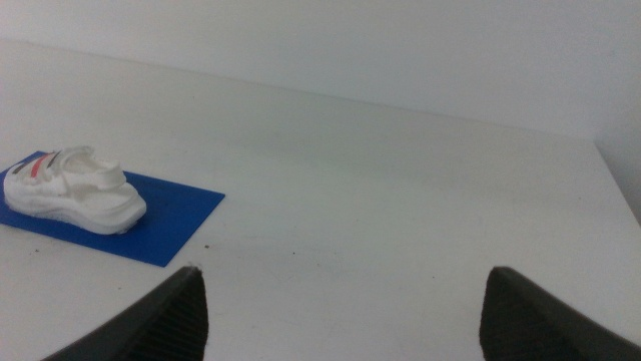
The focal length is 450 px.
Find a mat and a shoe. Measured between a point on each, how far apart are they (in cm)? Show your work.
Mat: at (176, 217), depth ≈ 37.7 cm
Shoe: at (69, 191), depth ≈ 34.0 cm
Gap across the image ≈ 7.2 cm
Depth gap = 37.7 - 34.0 = 3.7 cm
Distance = sqrt(gap across the image^2 + depth gap^2) = sqrt(7.2^2 + 3.7^2) = 8.1 cm
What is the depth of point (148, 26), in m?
0.642
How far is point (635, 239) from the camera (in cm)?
41.6
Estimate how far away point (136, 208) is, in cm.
35.3
